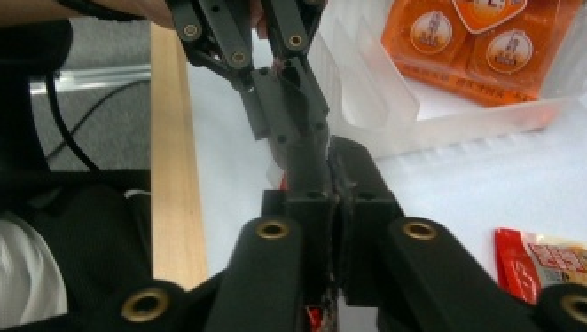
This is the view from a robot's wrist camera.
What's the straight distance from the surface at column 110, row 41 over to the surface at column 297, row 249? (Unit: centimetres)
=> 166 cm
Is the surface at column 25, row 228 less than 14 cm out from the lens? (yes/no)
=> no
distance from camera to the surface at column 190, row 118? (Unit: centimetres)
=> 38 cm
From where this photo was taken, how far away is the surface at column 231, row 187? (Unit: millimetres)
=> 314 mm
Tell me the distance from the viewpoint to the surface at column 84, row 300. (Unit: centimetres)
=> 29 cm
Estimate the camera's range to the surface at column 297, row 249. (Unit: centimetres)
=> 7 cm
